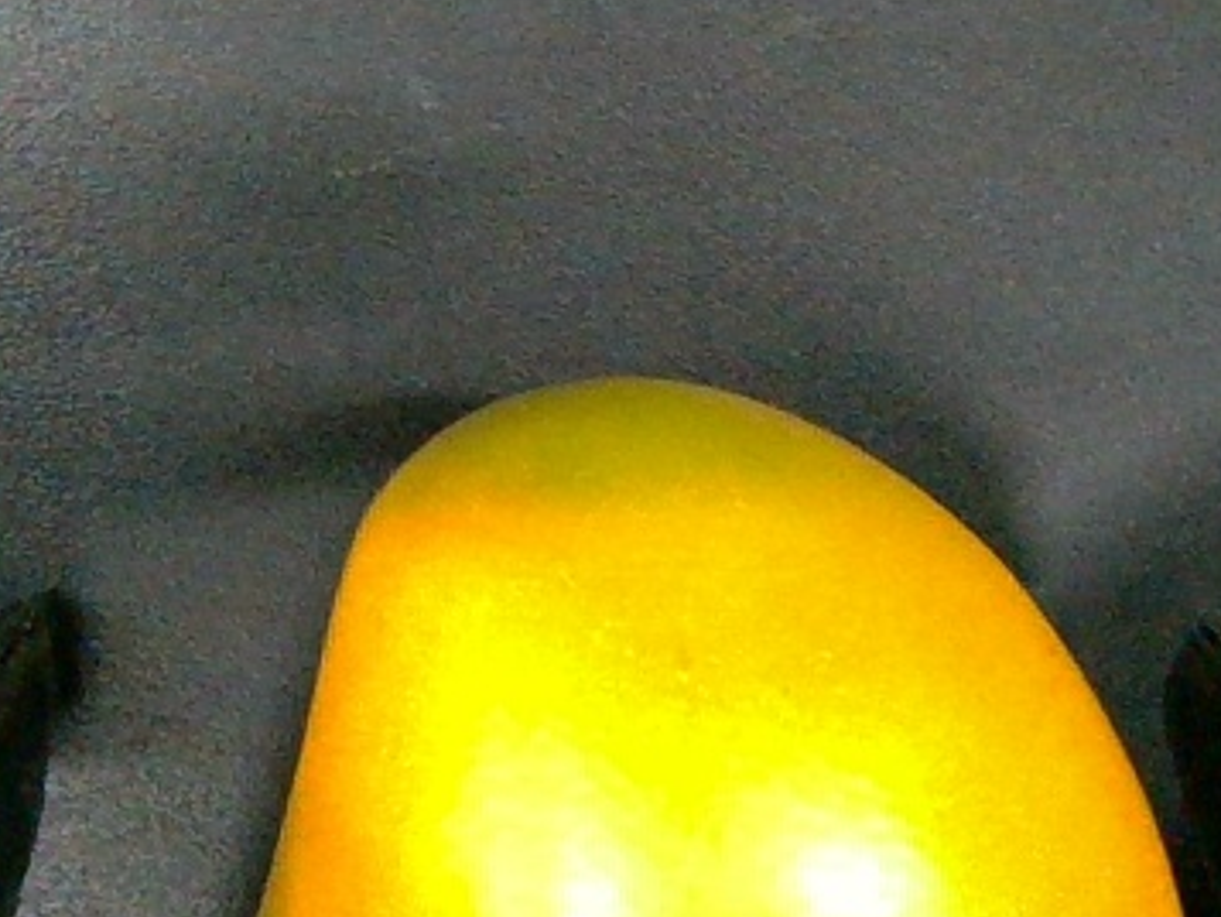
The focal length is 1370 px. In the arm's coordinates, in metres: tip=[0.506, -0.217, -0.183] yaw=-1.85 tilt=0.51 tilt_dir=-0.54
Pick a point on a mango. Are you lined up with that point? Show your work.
Mango: pixel (702, 860)
Going straight down, the gripper lands at: (603, 663)
Error right in the picture ≈ -0.003 m
Error up in the picture ≈ 0.000 m
Picture right, in the arm's axes = (cos(yaw), sin(yaw)) = (cos(-1.85), sin(-1.85)) = (-0.276, -0.961)
Picture up, in the arm's axes = (-sin(yaw), cos(yaw)) = (0.961, -0.276)
Move = error right × picture right + error up × picture up = -0.003 × (-0.276, -0.961) + 0.000 × (0.961, -0.276) = (0.001, 0.003) m
New position = tip + move = (0.506, -0.217) + (0.001, 0.003) = (0.507, -0.214) m
Length of the move = √(0.001² + 0.003²) = 0.003 m
Lined up (within 0.02 m)? 0.003 < 0.02, so yes
